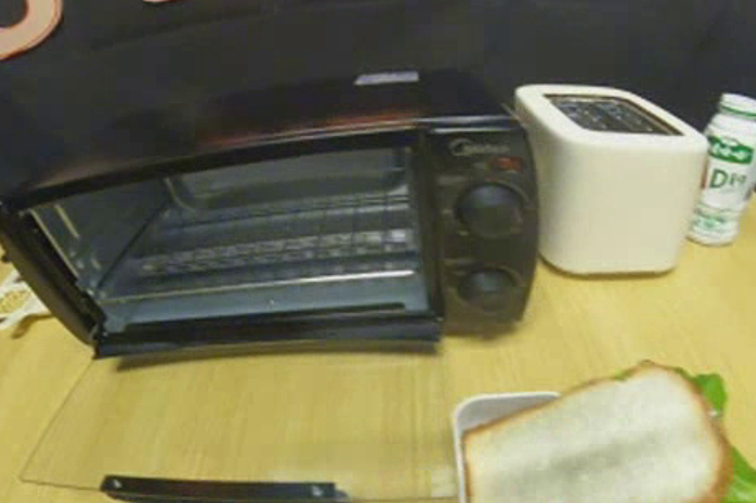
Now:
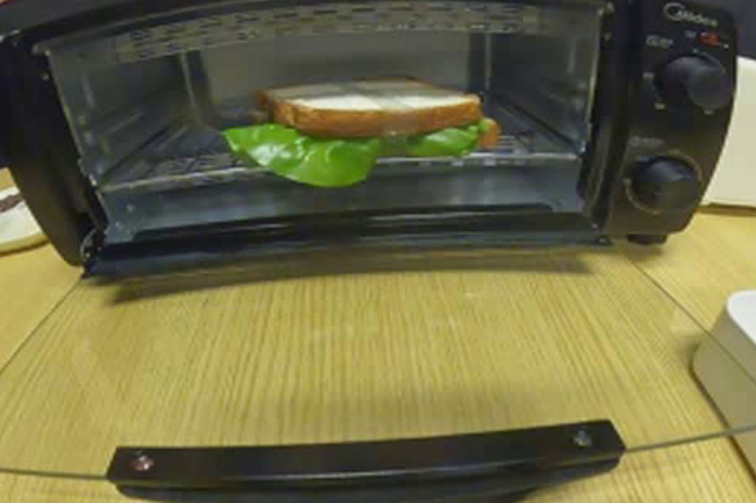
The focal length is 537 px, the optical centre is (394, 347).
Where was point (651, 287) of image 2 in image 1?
[488, 365]
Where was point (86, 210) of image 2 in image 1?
[88, 312]
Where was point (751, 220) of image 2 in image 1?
[634, 283]
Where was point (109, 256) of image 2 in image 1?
[110, 341]
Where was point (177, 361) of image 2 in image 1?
[150, 417]
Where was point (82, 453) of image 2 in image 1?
[92, 473]
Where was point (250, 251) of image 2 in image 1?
[196, 341]
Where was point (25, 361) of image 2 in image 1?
[61, 410]
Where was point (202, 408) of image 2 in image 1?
[158, 450]
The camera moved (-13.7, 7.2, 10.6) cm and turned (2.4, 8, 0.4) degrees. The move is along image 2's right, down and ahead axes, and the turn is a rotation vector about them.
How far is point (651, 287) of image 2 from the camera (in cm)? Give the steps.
In image 1: (488, 365)
Lens distortion: too large to triangulate
Estimated depth ~ 29.1 cm
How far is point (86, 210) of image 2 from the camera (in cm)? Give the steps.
In image 1: (88, 312)
Lens distortion: too large to triangulate
Estimated depth ~ 25.8 cm
